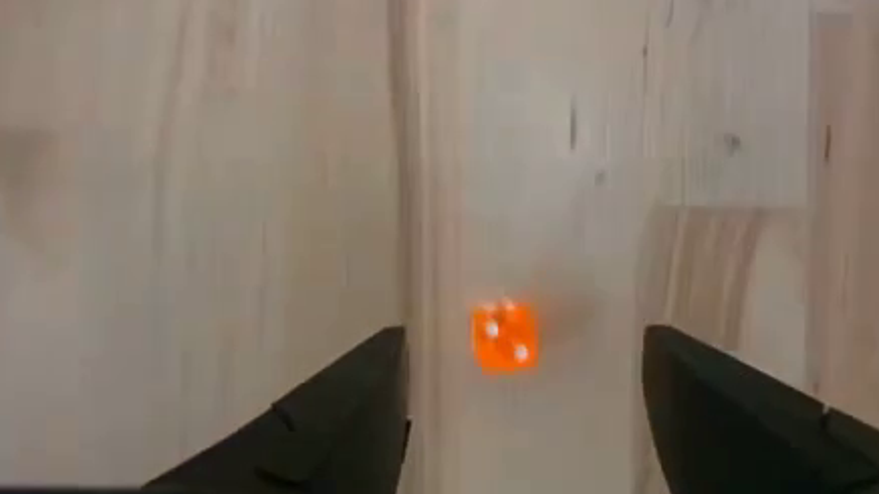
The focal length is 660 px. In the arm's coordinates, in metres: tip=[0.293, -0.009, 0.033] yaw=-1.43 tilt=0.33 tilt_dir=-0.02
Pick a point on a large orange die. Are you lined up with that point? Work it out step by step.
Large orange die: at (503, 321)
Spot straight below the gripper: (504, 313)
Offset right in the picture ≈ 0.000 m
Offset up in the picture ≈ -0.001 m
Picture right, in the arm's axes = (cos(yaw), sin(yaw)) = (cos(-1.43), sin(-1.43)) = (0.140, -0.990)
Picture up, in the arm's axes = (-sin(yaw), cos(yaw)) = (0.990, 0.140)
Move = offset right * picture right + offset up * picture up = 0.000 * (0.140, -0.990) + (-0.001) * (0.990, 0.140) = (-0.001, 0.000) m
Target = tip + move = (0.293, -0.009) + (-0.001, 0.000) = (0.292, -0.009) m
Distance to move = sqrt((-0.001)^2 + 0.000^2) = 0.001 m
Lined up (within 0.02 m)? 0.001 < 0.02, so yes
